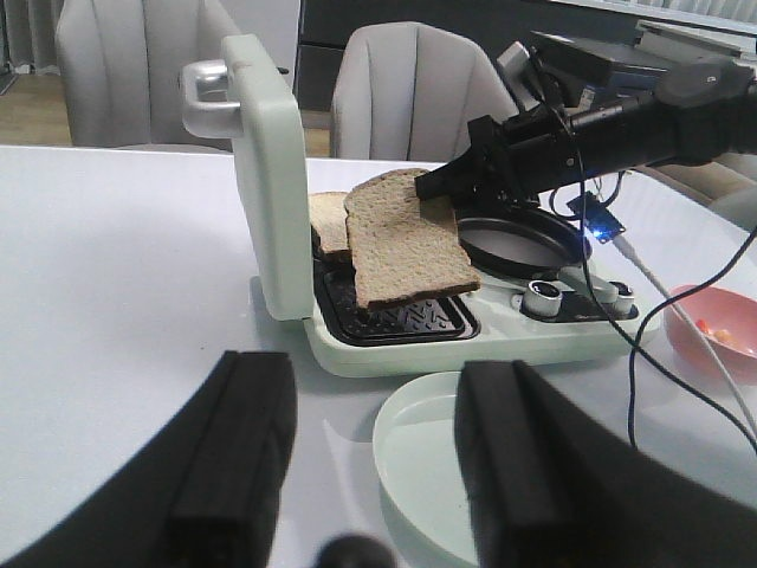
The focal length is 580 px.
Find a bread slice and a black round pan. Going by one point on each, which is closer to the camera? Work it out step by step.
Bread slice: at (408, 255), depth ≈ 48.4 cm
Black round pan: at (522, 243), depth ≈ 67.1 cm
Compare the depths: 48.4 < 67.1
Closer to the camera: bread slice
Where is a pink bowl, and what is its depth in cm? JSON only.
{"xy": [726, 310], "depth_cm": 64.0}
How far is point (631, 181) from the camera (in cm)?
112.5
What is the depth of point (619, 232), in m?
0.487
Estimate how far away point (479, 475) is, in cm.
9.4
